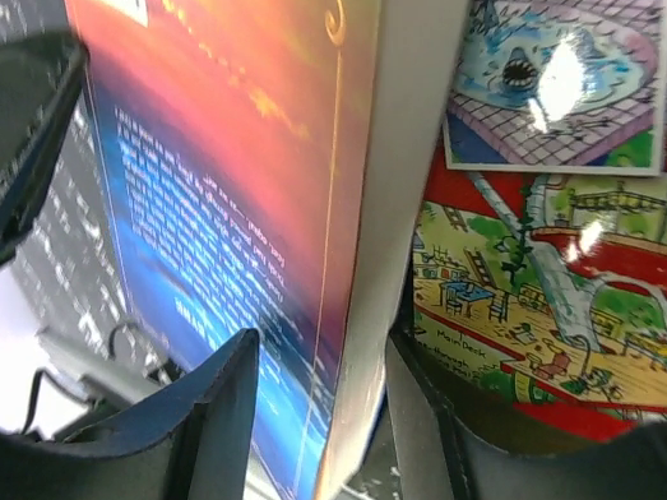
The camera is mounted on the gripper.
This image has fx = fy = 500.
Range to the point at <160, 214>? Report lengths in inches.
6.8 in

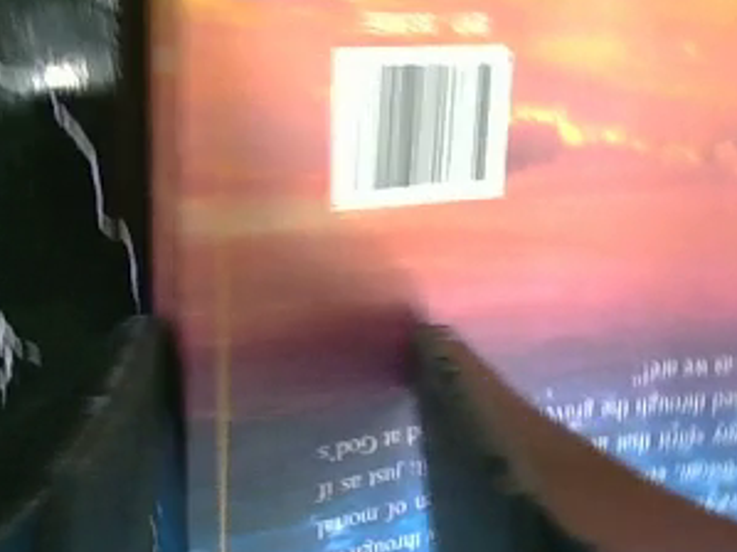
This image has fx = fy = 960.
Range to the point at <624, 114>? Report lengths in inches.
5.8 in

